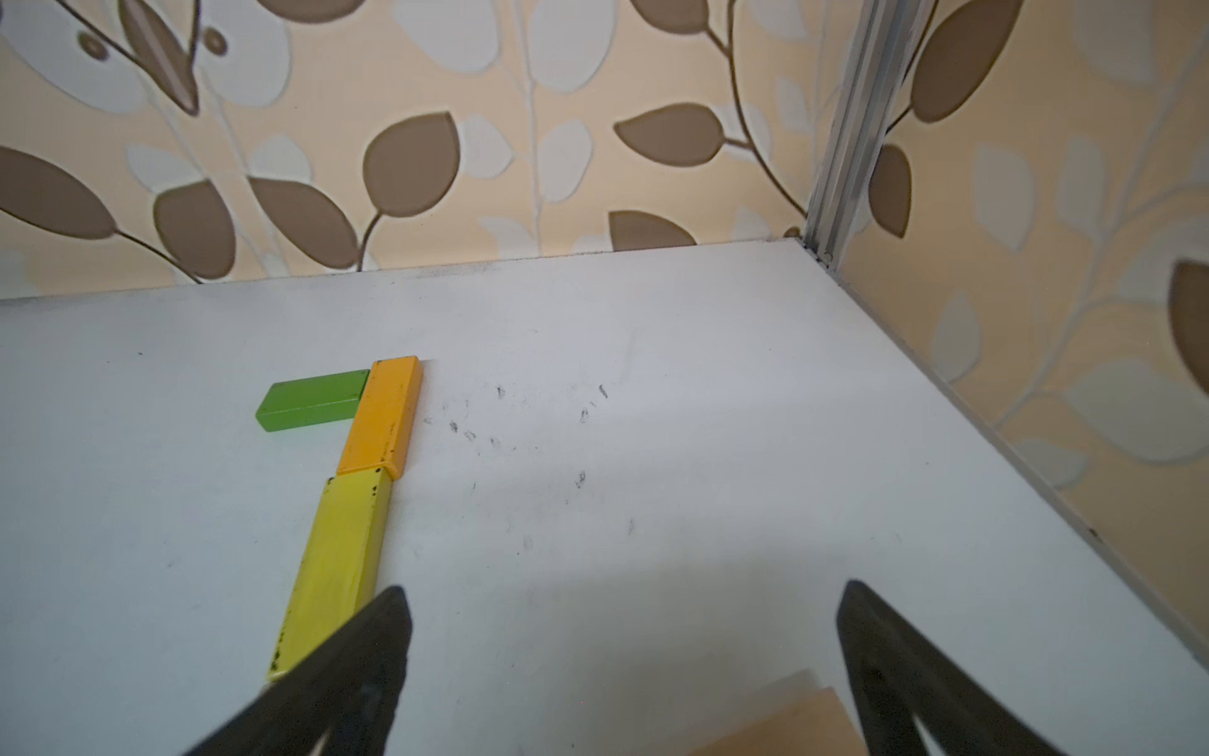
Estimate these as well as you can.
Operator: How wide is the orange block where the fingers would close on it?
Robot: 3.5 centimetres
